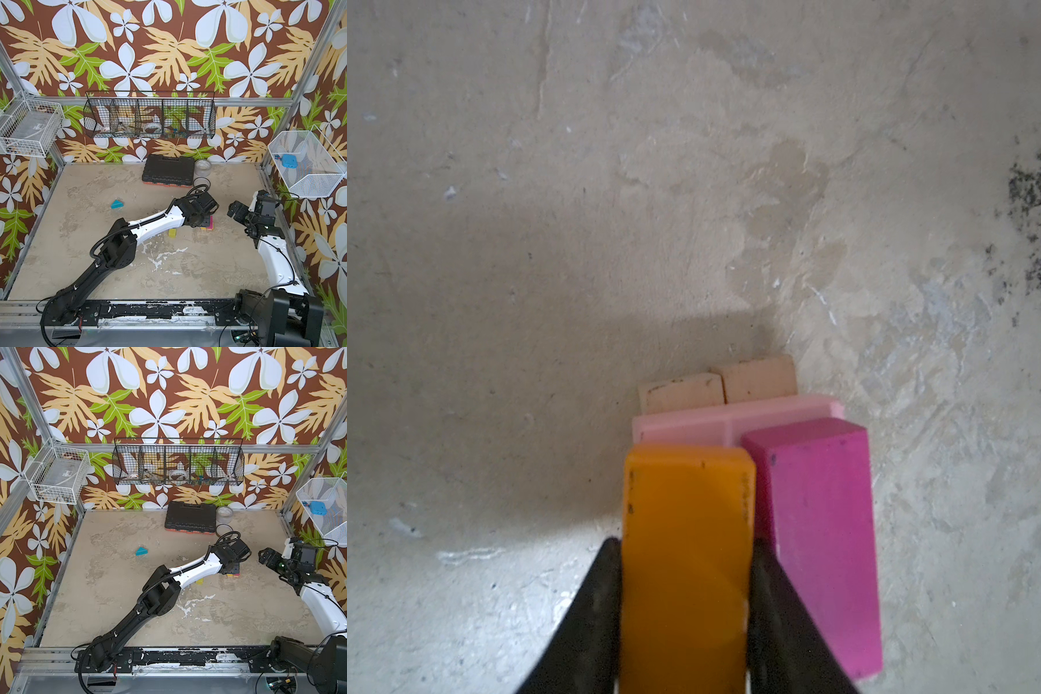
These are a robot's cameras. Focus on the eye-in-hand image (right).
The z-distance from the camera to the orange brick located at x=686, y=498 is 9 centimetres.
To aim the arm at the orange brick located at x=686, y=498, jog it 0 centimetres to the right and 2 centimetres up.
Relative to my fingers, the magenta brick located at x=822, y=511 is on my right.
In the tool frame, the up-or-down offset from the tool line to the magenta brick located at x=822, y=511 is 1 centimetre up.
